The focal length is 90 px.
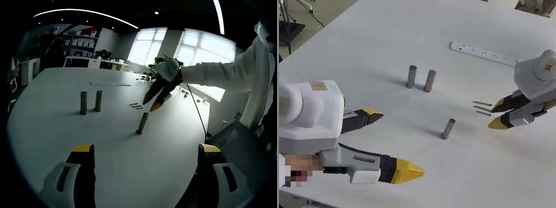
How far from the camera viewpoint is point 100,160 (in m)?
0.14

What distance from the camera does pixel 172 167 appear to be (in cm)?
17.1

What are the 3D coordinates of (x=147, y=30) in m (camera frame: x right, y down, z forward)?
(0.151, -3.377, 3.073)

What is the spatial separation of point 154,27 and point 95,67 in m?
2.87

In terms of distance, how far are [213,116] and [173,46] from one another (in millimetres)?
2354

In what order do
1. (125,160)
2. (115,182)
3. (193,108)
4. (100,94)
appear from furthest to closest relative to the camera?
(193,108) > (100,94) > (125,160) > (115,182)

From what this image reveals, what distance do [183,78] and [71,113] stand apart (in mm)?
396

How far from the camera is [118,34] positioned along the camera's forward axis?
13.646 ft

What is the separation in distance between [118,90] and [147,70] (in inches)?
119.55

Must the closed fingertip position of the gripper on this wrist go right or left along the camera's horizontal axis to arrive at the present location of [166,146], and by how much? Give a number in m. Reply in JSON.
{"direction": "right", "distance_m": 0.057}

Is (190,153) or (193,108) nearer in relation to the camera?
(190,153)

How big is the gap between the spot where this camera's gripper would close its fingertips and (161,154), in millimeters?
109

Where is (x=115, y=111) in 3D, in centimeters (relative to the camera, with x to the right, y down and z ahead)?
(-9.7, 1.8, 30.6)

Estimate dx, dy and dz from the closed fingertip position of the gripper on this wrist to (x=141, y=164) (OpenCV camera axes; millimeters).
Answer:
(-9, 61, 46)

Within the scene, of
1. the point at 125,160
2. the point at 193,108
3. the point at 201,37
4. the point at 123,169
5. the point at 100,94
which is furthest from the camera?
the point at 201,37

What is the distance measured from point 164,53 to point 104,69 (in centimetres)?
237.6

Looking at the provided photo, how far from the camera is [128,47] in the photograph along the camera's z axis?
3.90m

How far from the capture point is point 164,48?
101.19 inches

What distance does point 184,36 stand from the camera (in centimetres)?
209.1

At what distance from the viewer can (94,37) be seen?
3280 millimetres

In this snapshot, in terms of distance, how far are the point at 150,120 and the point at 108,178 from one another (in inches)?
9.41

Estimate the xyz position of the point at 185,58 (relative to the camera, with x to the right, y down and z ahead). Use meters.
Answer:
(1.195, -1.373, 2.265)

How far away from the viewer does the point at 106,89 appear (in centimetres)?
44.1

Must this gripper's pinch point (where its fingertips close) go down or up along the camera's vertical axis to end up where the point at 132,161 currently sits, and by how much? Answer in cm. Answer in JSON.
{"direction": "down", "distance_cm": 5.4}

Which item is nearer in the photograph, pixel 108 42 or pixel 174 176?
pixel 174 176

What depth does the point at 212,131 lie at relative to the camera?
6.119 ft

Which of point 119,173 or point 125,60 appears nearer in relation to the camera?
point 119,173
